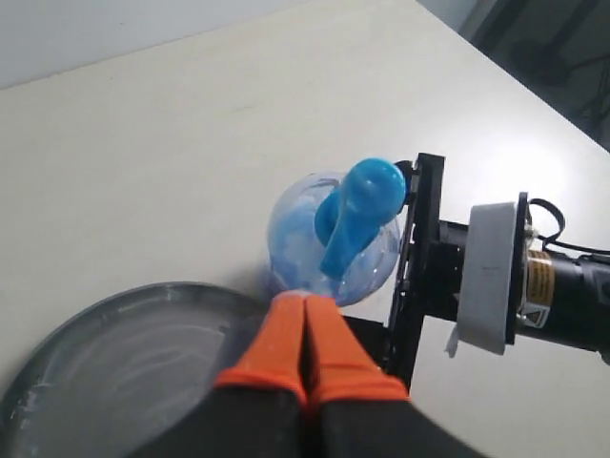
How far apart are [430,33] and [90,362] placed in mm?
712

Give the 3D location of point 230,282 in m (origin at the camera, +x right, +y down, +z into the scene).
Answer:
(-0.069, 0.071, 0.444)

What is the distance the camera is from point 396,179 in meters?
0.21

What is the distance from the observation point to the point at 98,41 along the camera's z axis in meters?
0.54

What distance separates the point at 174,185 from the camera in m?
0.49

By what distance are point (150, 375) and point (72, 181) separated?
8.19 inches

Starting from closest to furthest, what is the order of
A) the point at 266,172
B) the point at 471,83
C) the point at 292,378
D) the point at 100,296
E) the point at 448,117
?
the point at 292,378 < the point at 100,296 < the point at 266,172 < the point at 448,117 < the point at 471,83

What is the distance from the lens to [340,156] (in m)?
0.58

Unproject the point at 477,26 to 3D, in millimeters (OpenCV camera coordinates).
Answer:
(490, -511, 1334)

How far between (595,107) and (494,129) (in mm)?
1331

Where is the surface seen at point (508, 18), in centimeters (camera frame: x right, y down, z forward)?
(78.2, -71.8, 180.3)

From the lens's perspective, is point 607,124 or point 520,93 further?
point 607,124

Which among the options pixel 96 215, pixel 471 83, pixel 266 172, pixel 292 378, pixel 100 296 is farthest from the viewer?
pixel 471 83

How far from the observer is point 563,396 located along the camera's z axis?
468 millimetres

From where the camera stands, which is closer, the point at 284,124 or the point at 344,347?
the point at 344,347

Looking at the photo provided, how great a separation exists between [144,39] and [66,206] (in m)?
0.25

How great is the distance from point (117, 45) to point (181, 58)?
3.07 inches

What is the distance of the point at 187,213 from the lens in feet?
1.56

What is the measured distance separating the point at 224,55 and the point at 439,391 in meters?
0.48

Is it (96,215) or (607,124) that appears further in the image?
(607,124)

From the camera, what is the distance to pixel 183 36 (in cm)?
62.0

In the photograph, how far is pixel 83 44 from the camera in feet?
1.72

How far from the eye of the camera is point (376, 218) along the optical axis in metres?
0.21
